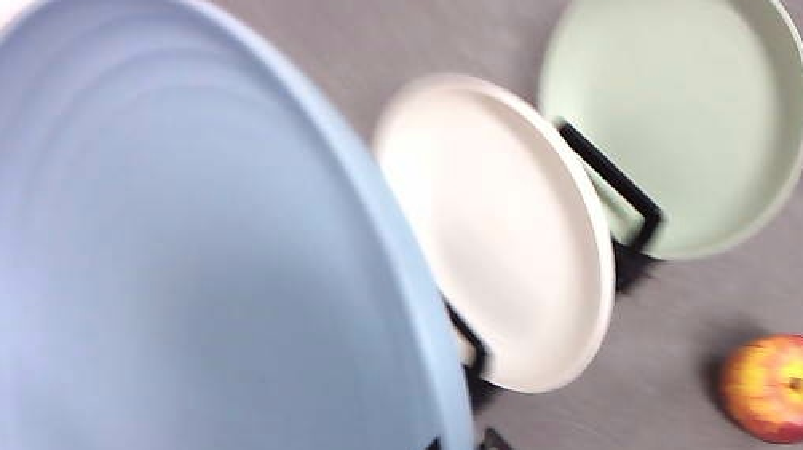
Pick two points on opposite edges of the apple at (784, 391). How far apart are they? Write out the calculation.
Physical size ≈ 7.1 cm
Edge pixels: (784, 334), (784, 442)
Size in the image = 442 − 334 = 108 px
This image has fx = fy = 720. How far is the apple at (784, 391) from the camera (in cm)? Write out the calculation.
Depth = focal length × physical size ÷ size in the image = 720 × 7.1 ÷ 108 = 47.3 cm
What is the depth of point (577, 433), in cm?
51.2
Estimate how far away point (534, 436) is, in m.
0.51
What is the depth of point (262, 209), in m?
0.15
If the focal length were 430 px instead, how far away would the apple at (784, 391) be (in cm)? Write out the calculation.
Depth = focal length × physical size ÷ size in the image = 430 × 7.1 ÷ 108 = 28.3 cm
